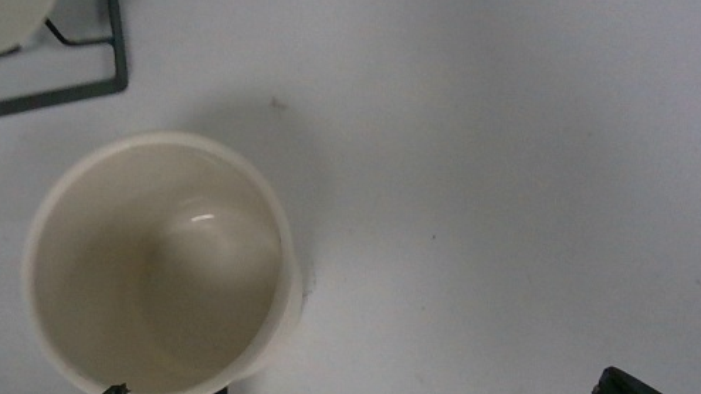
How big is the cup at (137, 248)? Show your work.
Physical size ≈ 9.6 cm
Opposite edges: (67, 172), (252, 372)
Apparent size = √((252 - 67)² + (372 - 172)²) = 272 px
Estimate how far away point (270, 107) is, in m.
0.287
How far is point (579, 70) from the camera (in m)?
0.277
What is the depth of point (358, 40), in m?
0.290
